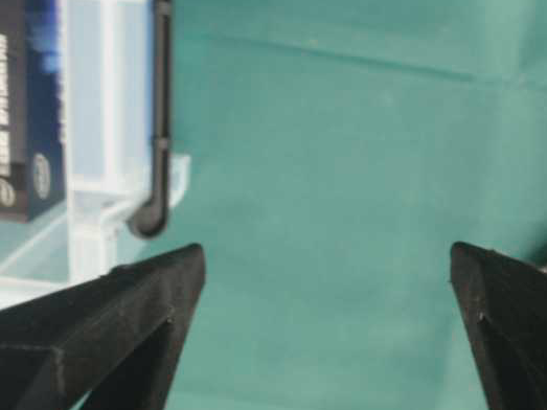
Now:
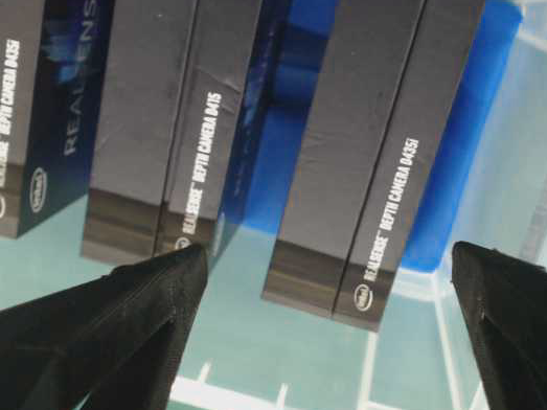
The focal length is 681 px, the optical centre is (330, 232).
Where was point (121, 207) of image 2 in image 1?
out of view
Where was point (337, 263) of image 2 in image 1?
out of view
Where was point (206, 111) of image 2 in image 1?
out of view
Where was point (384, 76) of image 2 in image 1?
out of view
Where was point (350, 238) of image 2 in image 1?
out of view
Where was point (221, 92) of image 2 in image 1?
out of view
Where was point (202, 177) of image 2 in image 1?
out of view
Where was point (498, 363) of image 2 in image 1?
on the gripper
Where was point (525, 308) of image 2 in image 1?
on the gripper
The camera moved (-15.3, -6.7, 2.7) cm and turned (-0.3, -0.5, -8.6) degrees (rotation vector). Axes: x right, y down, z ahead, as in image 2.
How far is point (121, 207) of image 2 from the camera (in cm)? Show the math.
Same point in image 1: out of view, so can't triangulate
Estimated depth ≈ 28.7 cm
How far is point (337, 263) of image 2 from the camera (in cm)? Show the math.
Same point in image 1: out of view, so can't triangulate
Estimated depth ≈ 28.4 cm
